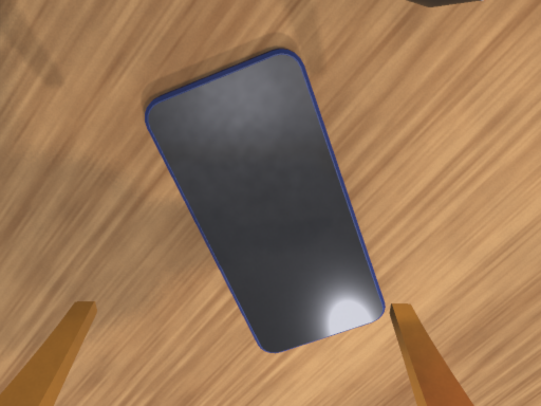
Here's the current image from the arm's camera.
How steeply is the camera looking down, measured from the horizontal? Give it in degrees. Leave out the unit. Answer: 66
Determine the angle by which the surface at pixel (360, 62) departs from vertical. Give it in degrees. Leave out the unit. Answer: 90
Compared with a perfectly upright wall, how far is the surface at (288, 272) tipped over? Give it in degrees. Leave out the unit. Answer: 90
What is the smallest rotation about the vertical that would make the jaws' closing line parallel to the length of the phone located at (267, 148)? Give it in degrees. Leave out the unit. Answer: 69
